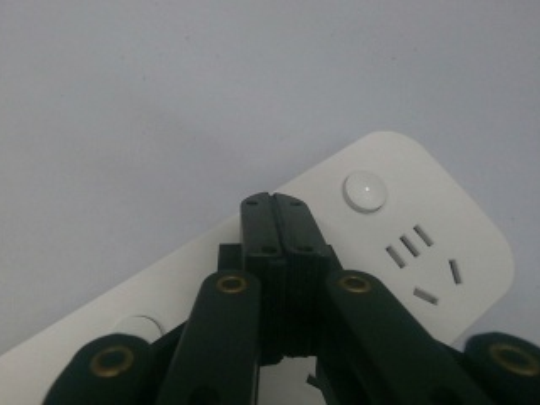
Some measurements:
[INFO] the power strip at (409, 232) camera range (meters): 0.114
[INFO] required jaw opening for the round button at (365, 188) (meters): 0.014
